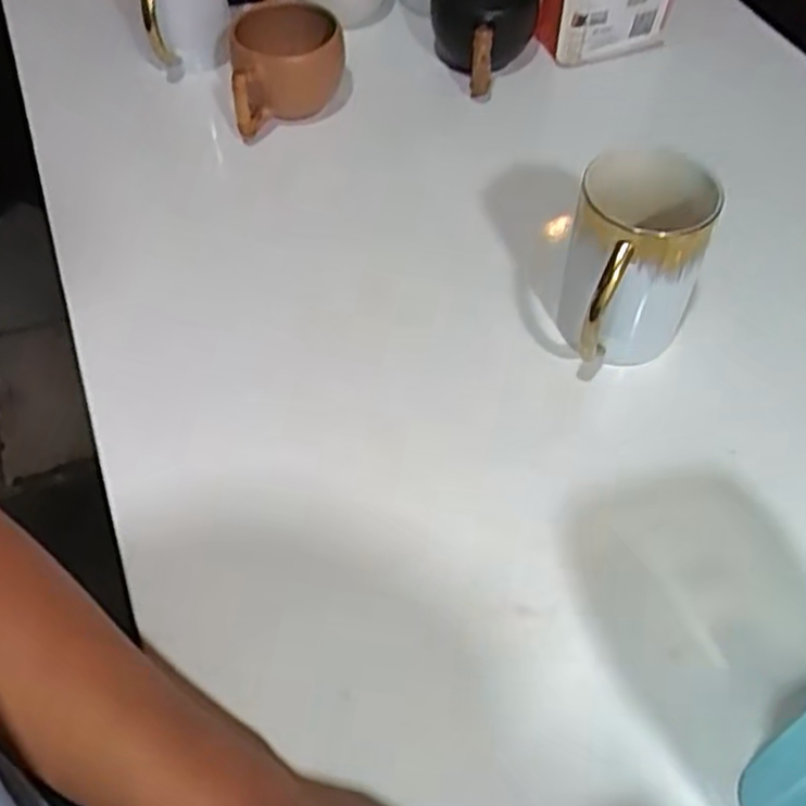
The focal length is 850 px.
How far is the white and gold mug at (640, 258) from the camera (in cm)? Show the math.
Edge pixels: (662, 150), (616, 366)
True size: about 12.4 cm
Apparent size = sqrt((662 - 616)^2 + (366 - 150)^2) = 221 px
Depth = focal length * true size / apparent size = 850 * 12.4 / 221 = 47.7 cm
